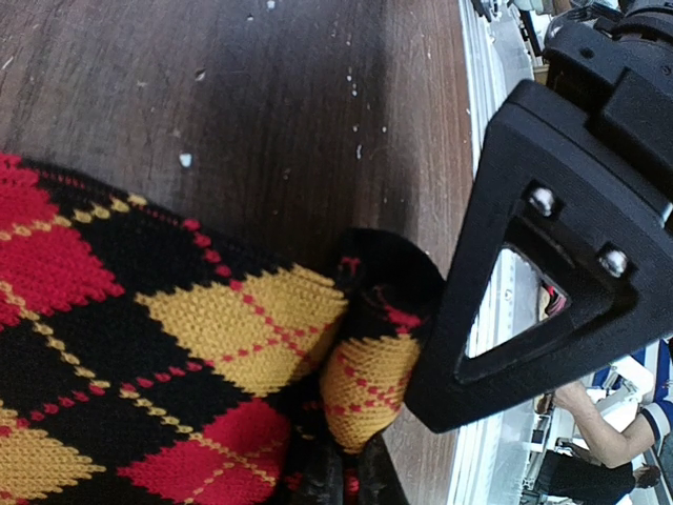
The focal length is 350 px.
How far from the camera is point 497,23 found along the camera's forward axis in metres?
0.39

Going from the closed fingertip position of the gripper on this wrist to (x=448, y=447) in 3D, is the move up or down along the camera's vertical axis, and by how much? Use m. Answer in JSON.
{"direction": "down", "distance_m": 0.068}

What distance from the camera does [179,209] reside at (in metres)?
0.07

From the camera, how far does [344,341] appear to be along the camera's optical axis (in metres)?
0.08

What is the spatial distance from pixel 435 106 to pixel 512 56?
419mm

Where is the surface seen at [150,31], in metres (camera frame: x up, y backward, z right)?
(0.053, -0.061, -0.045)

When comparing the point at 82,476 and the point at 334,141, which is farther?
the point at 334,141

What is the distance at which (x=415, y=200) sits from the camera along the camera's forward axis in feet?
0.53

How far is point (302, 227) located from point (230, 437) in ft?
0.20

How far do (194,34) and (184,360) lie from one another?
76 mm

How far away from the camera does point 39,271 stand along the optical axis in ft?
0.14

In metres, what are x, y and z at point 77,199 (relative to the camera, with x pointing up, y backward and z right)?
(0.010, -0.046, -0.044)

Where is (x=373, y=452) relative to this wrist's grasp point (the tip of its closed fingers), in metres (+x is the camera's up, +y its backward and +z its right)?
(0.007, 0.016, 0.006)

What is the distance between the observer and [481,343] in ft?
0.80

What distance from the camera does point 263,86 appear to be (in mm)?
89

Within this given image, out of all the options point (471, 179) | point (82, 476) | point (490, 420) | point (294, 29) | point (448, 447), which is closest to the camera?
point (82, 476)

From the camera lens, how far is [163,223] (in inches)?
2.24

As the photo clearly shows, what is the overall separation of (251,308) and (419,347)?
0.138 feet

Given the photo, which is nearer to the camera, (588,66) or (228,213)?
(588,66)

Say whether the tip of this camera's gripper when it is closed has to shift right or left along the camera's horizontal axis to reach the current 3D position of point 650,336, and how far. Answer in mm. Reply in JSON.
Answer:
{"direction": "right", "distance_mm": 65}

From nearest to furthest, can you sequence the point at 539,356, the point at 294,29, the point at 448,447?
the point at 539,356 < the point at 294,29 < the point at 448,447

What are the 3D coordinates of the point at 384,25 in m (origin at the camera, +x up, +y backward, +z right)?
(0.114, -0.143, 0.019)

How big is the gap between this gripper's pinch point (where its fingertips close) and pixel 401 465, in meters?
0.08

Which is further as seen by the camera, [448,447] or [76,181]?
[448,447]

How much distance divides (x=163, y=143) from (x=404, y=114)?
118 millimetres

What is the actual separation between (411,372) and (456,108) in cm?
19.3

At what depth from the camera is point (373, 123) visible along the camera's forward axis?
0.436 feet
